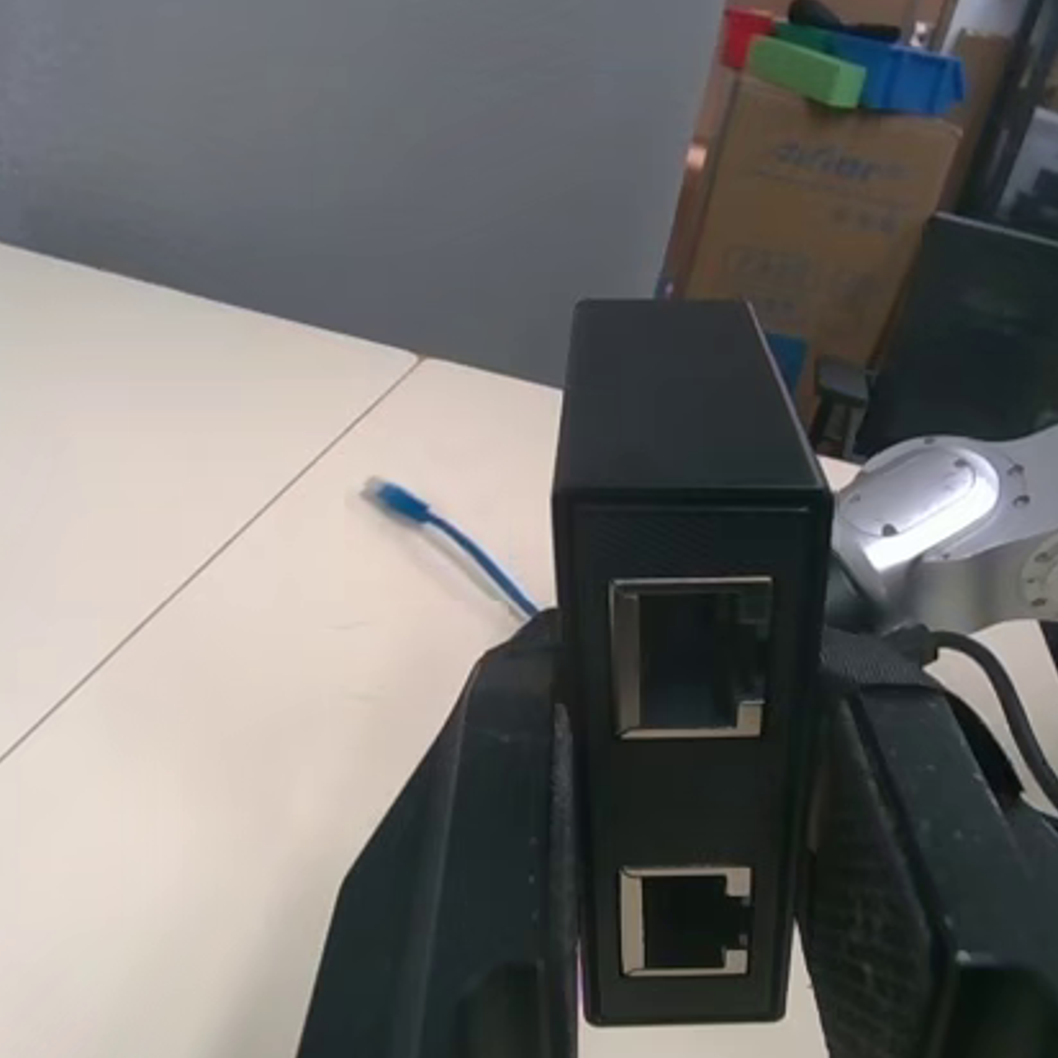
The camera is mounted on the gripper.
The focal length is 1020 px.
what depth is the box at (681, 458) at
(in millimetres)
78 millimetres
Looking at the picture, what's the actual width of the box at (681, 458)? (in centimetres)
1.9 centimetres
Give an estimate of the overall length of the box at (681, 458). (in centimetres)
7.3 centimetres
